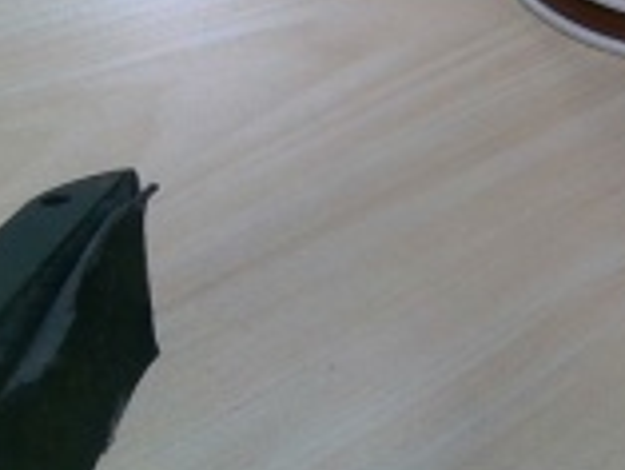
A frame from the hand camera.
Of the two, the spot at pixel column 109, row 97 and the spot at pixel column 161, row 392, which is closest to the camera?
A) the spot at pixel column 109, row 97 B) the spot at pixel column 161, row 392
B) the spot at pixel column 161, row 392
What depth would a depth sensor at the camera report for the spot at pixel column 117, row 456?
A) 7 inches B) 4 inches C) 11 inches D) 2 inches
A) 7 inches
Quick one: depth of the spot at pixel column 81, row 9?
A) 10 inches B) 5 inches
A) 10 inches
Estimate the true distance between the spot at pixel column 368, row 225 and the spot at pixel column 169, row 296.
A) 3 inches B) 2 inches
B) 2 inches
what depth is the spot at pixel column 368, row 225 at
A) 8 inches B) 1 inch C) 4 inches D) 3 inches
A) 8 inches
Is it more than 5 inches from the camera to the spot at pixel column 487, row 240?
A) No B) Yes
B) Yes
